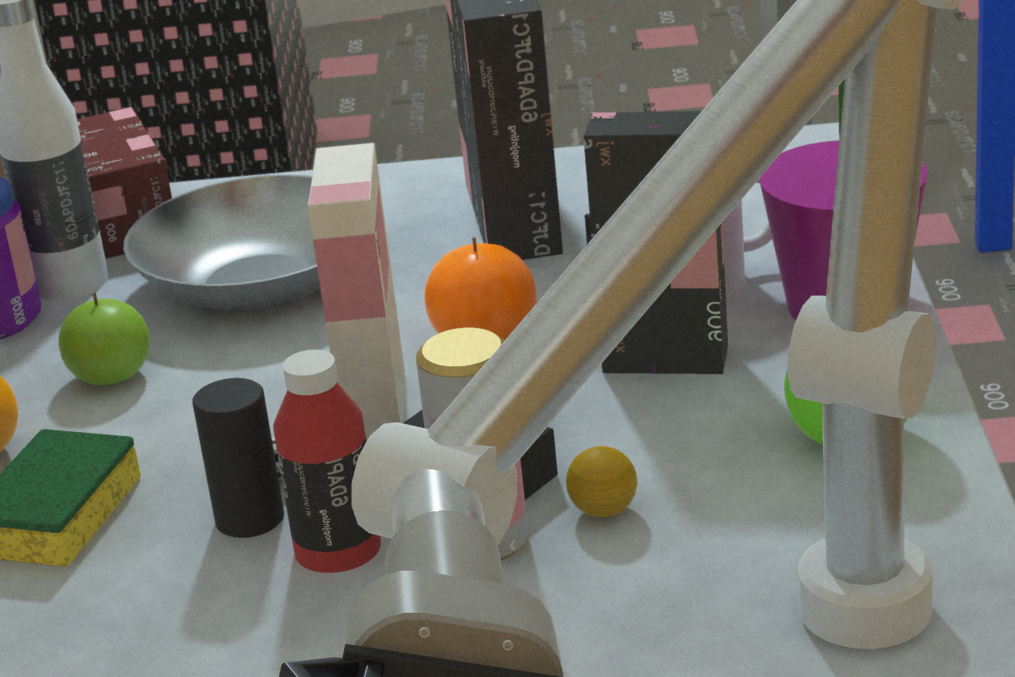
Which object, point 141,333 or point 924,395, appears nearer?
point 924,395

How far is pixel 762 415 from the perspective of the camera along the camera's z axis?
4.450 ft

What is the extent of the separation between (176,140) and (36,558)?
8.186ft

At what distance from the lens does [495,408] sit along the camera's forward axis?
0.990m

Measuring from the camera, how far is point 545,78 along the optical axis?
1.519 meters

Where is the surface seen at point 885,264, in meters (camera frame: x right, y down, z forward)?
(0.188, -0.037, 1.049)

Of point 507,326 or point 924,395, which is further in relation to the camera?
point 507,326

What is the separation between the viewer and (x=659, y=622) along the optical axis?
1172 mm

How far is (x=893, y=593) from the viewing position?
44.01 inches

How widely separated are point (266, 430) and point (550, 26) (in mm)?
3432

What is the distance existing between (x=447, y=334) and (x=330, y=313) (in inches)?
5.35

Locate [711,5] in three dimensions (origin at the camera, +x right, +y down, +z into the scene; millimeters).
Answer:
(449, -731, 4630)

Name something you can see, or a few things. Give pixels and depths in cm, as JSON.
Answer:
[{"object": "sponge", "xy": [62, 493], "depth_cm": 129.1}]

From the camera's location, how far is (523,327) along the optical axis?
1.003 m

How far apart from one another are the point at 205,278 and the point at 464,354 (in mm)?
463

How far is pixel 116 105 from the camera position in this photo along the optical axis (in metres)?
3.674

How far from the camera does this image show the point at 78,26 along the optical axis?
11.825 ft

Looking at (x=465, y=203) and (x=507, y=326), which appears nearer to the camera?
(x=507, y=326)
